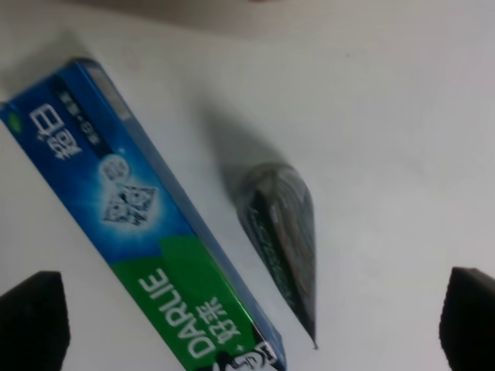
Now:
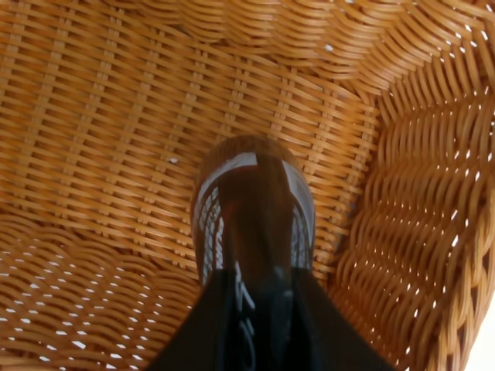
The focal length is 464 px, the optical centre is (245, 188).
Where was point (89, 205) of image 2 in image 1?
out of view
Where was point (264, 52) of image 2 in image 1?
out of view
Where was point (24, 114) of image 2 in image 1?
out of view
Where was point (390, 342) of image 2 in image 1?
out of view
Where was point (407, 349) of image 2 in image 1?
out of view
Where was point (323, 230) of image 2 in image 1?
out of view
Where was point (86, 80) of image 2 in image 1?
out of view
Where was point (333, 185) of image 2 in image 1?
out of view
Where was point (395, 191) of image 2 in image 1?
out of view
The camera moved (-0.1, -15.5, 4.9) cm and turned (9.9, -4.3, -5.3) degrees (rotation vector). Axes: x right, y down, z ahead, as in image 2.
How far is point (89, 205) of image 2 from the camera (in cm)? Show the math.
Match in image 1: out of view, so can't triangulate
Estimated depth ≈ 24.0 cm
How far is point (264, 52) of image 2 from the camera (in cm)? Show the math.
Match in image 1: out of view, so can't triangulate
Estimated depth ≈ 22.3 cm
